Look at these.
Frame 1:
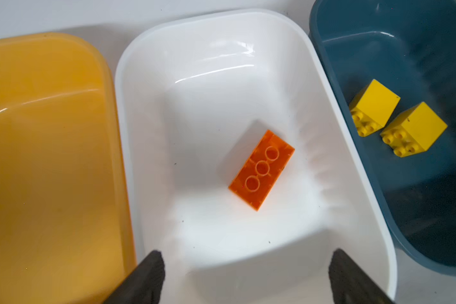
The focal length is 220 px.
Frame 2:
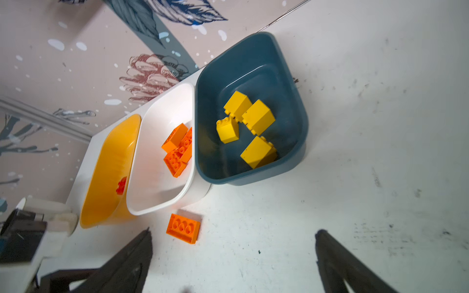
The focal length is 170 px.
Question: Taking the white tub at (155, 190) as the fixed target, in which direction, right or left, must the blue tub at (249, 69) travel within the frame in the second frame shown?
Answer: Left

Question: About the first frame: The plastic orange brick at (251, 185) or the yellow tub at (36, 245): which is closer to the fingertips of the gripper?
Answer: The plastic orange brick

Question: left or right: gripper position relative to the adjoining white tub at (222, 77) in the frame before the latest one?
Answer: Right

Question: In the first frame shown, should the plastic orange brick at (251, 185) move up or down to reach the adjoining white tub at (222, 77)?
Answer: Up

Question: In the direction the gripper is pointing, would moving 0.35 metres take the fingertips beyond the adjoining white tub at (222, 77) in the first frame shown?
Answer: Yep

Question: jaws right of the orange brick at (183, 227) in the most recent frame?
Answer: Yep

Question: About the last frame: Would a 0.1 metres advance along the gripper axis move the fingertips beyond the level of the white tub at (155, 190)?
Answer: Nope

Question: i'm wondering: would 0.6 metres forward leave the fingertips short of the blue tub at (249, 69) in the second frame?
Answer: Nope

